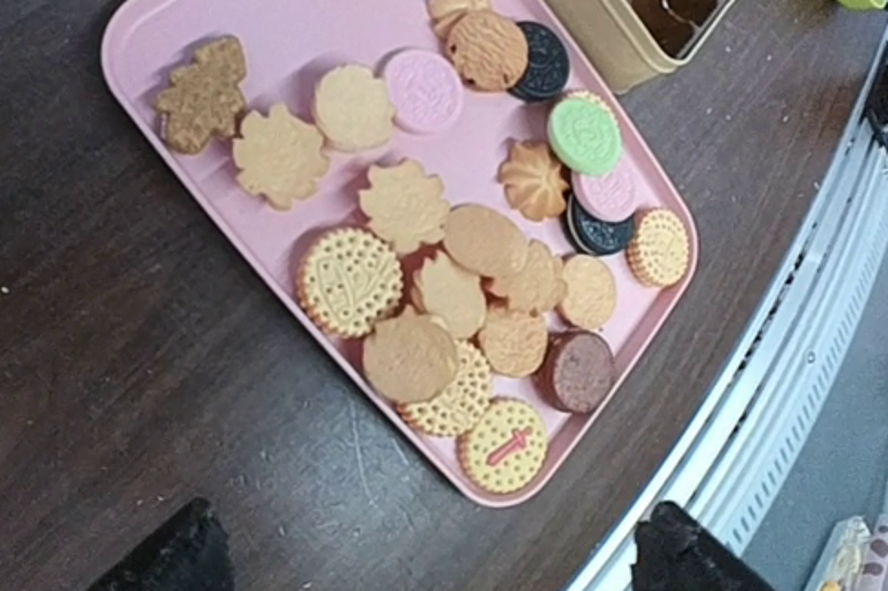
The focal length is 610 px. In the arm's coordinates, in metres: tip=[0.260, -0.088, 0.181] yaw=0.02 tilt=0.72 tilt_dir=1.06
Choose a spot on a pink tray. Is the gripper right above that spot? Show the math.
Pink tray: pixel (304, 22)
Where the gripper would land: (267, 410)
Offset right in the image ≈ 0.007 m
Offset up in the image ≈ 0.182 m
Image right, in the arm's axes = (cos(yaw), sin(yaw)) = (cos(0.02), sin(0.02)) = (1.000, 0.020)
Image up, in the arm's axes = (-sin(yaw), cos(yaw)) = (-0.020, 1.000)
Move = offset right × image right + offset up × image up = 0.007 × (1.000, 0.020) + 0.182 × (-0.020, 1.000) = (0.003, 0.182) m
New position = tip + move = (0.260, -0.088) + (0.003, 0.182) = (0.263, 0.094) m
Distance to move = √(0.003² + 0.182²) = 0.182 m
Lined up (within 0.02 m)? 0.182 ≥ 0.02, so no
